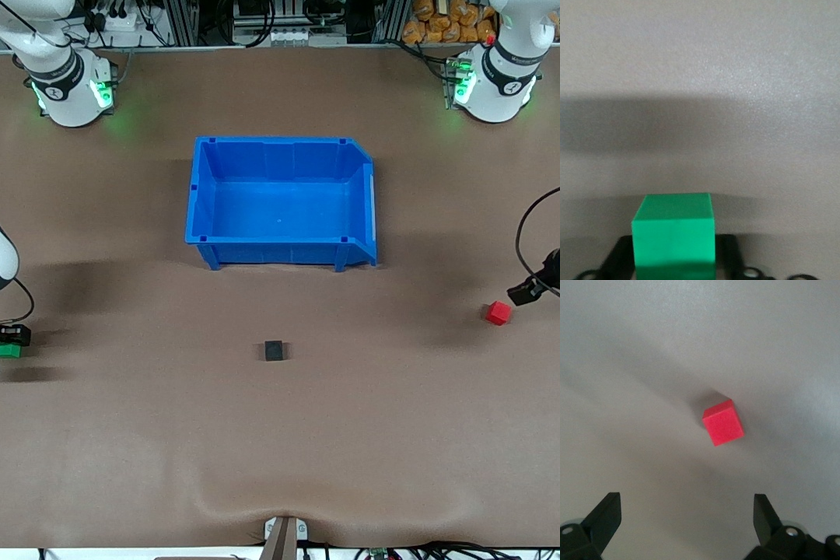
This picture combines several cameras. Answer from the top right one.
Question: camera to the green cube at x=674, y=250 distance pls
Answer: The green cube at x=674, y=250 sits about 11.3 cm away.

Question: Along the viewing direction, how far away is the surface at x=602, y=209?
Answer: The surface at x=602, y=209 sits about 14.2 cm away.

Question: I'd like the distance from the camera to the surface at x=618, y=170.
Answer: Around 13.9 cm.

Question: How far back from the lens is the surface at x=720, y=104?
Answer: That's 13.6 cm.

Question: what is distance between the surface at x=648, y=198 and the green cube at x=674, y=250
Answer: 3.3 cm

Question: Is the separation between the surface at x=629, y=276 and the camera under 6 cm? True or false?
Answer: False

